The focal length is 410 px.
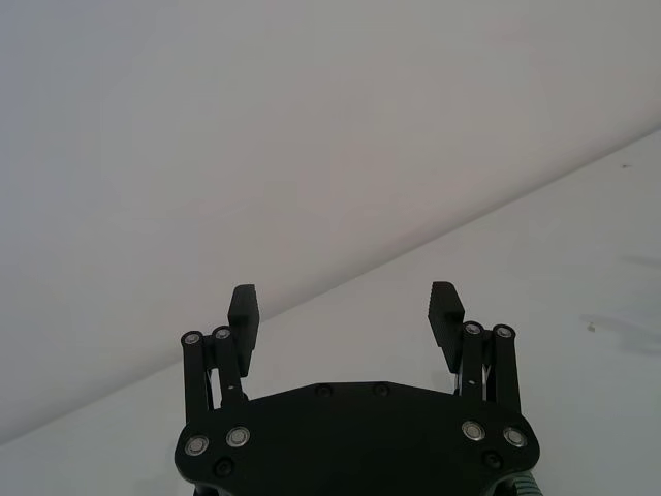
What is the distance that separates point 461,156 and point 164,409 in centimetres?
39.8

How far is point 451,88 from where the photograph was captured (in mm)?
415

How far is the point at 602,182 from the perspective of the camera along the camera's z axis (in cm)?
44.9

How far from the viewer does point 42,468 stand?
0.326 metres

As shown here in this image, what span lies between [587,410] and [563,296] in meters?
0.107

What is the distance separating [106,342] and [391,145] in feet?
1.063

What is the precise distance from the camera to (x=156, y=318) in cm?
36.8

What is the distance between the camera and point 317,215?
1.290 ft

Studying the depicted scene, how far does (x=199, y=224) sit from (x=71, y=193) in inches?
3.70

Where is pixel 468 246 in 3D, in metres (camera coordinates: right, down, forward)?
(0.143, -0.003, 0.419)

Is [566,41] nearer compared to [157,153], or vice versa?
[157,153]

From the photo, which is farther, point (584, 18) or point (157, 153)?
point (584, 18)

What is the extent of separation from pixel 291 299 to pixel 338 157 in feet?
0.492

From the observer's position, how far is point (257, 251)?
1.235 ft

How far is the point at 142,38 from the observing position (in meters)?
0.266

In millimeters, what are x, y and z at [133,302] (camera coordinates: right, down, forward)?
(-170, 46, 351)

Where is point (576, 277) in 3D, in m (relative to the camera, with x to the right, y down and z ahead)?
(0.204, 0.023, 0.333)

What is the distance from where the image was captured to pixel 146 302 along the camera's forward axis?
35.6 centimetres

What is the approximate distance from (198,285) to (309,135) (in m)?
0.166

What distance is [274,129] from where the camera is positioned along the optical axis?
33.6cm
